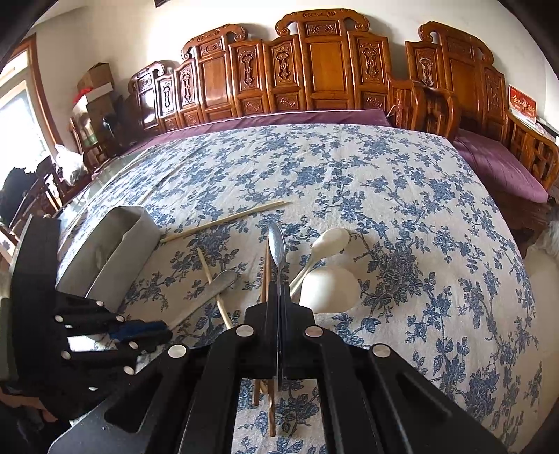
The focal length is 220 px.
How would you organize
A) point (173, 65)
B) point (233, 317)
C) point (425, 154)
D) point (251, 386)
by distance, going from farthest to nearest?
point (173, 65), point (425, 154), point (233, 317), point (251, 386)

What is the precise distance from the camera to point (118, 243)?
0.315 meters

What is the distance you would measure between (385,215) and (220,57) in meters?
1.404

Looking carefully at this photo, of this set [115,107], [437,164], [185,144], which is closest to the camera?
[437,164]

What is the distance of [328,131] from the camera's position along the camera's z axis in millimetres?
481

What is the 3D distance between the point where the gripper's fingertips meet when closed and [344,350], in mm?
66

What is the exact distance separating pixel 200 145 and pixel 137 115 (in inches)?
60.15

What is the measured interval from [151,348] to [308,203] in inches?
10.22

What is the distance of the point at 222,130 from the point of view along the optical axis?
3.314ft

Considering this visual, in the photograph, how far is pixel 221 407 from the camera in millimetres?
44

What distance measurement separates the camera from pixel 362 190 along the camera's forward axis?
0.300m

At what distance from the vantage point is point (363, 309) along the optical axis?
0.592 feet

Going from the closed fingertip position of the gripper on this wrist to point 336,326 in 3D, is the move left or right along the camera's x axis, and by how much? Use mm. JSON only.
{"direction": "right", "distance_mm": 50}

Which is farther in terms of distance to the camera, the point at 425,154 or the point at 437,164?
the point at 425,154

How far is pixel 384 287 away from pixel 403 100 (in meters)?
0.770

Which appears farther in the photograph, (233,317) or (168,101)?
(168,101)

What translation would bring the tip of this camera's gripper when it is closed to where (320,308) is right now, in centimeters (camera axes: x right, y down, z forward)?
(3.4, 2.5, 4.2)

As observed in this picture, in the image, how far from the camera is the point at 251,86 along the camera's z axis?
3.446 ft

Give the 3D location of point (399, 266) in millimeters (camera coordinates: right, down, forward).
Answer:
(130, 33, 204)

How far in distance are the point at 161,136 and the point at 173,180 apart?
4.194ft

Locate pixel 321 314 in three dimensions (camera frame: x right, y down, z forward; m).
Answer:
(0.039, 0.073, 0.186)

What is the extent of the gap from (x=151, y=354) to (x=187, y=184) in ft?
1.083

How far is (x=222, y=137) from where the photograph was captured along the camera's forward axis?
1.907ft

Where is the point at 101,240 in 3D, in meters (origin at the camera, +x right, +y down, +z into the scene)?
(-0.308, 0.008, 0.281)

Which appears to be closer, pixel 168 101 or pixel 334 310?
pixel 334 310

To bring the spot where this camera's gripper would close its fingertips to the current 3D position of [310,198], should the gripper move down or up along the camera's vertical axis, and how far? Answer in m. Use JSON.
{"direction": "up", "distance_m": 0.089}

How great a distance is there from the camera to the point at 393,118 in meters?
0.786
